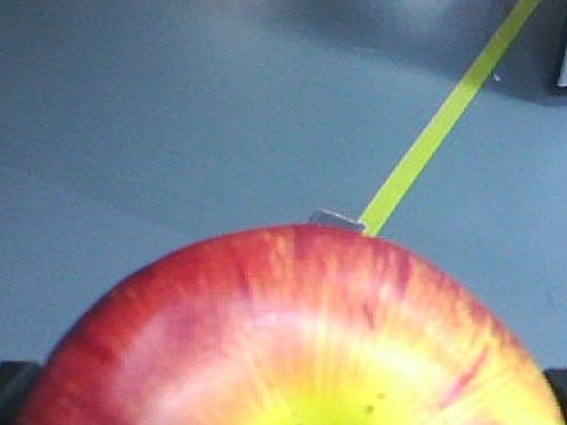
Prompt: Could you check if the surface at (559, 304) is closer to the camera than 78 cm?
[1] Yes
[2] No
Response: [2]

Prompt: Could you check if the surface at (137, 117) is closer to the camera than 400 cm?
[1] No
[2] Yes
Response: [2]

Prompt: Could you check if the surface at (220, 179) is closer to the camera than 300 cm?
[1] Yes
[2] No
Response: [1]

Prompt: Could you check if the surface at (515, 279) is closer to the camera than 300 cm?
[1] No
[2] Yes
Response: [2]

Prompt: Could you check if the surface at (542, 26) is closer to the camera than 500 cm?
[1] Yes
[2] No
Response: [1]

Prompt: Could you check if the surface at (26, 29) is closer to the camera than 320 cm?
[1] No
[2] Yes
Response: [2]

